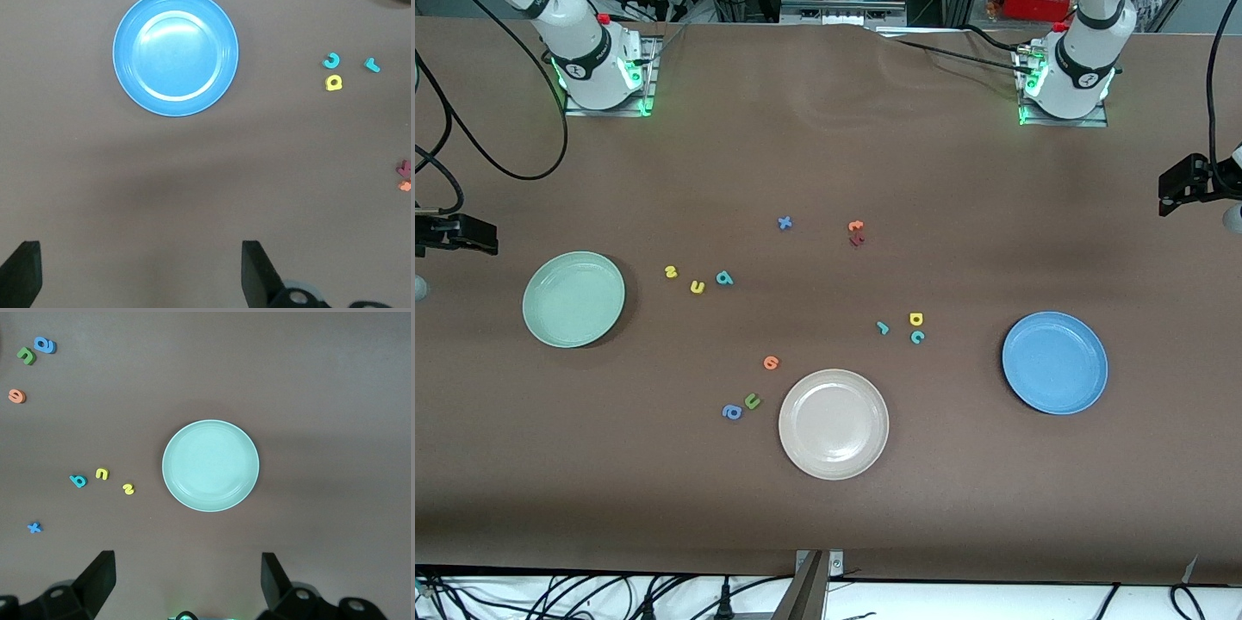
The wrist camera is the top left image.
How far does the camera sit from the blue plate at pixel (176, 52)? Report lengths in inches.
About 21.7 in.
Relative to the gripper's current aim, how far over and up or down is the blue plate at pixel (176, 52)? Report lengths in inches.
1.2 in right and 5.4 in up to line up with the blue plate at pixel (176, 52).
